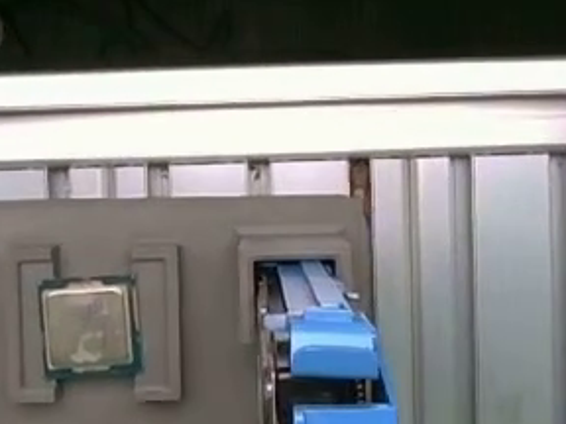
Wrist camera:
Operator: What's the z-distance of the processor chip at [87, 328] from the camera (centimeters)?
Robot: Its depth is about 29.1 cm.
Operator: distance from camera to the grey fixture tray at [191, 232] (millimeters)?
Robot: Depth: 301 mm.
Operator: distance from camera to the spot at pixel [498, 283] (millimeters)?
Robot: Roughly 313 mm.
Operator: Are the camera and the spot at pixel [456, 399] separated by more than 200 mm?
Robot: Yep
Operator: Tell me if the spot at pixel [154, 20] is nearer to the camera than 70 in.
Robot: Yep
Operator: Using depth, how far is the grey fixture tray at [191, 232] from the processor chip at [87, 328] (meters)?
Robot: Estimated: 0.053 m.
